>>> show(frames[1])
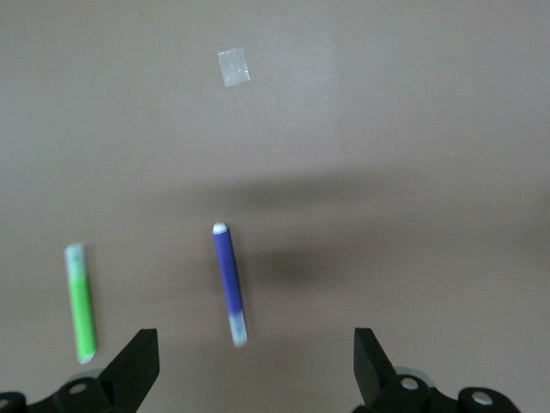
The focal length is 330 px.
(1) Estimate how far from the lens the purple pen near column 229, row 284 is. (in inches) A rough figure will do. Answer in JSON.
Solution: {"result_in": 14}
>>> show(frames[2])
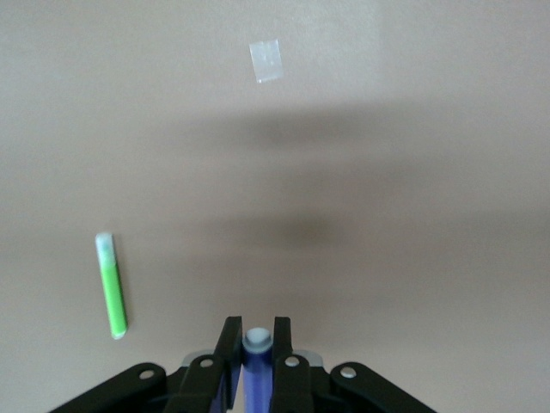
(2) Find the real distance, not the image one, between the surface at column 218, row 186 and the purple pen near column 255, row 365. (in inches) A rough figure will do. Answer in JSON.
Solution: {"result_in": 8}
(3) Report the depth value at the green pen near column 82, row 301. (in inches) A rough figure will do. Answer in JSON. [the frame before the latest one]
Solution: {"result_in": 14}
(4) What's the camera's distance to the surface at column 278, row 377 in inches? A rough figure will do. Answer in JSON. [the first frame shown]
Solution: {"result_in": 15}
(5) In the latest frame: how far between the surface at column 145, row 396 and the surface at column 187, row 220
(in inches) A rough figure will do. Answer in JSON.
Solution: {"result_in": 10}
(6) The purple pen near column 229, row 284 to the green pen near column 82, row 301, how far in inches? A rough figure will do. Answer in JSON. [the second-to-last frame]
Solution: {"result_in": 6}
